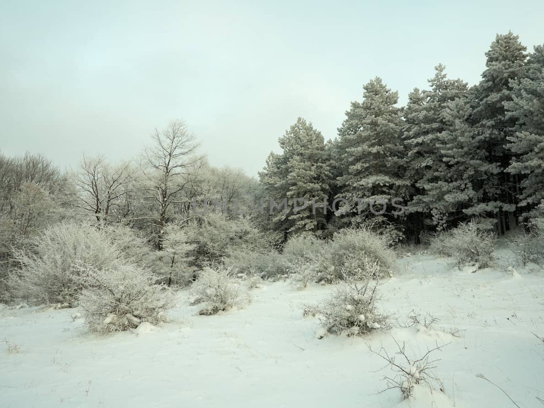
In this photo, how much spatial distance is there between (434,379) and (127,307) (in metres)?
5.49

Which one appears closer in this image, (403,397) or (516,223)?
(403,397)

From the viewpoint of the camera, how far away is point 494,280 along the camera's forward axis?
8.25 m

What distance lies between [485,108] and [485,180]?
409 centimetres

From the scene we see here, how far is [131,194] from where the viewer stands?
28.2 m

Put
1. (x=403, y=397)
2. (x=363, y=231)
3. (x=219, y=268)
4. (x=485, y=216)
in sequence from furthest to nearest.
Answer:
1. (x=485, y=216)
2. (x=363, y=231)
3. (x=219, y=268)
4. (x=403, y=397)

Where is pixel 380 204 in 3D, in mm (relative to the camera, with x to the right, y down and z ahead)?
(7479, 31, 21577)

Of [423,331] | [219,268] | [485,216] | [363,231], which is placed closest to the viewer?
[423,331]

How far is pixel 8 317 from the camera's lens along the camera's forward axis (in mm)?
10334

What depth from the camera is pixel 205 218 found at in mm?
26141

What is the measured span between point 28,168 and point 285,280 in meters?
28.2

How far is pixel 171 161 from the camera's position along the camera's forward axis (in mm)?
23758

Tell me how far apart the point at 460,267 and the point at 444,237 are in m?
5.53

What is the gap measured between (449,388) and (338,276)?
8.36 metres

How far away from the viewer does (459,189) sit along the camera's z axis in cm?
1789

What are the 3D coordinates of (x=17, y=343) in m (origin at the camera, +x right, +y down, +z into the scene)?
(-4.66, 2.56, 6.36)

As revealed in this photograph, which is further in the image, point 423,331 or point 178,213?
point 178,213

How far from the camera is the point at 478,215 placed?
17.2 meters

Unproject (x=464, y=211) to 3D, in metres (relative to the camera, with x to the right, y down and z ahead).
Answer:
(10.39, 0.42, 16.62)

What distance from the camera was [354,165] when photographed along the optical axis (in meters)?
23.3

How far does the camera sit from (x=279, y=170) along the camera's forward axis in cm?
2915

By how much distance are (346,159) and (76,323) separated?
64.4 ft

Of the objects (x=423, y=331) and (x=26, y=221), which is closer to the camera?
(x=423, y=331)
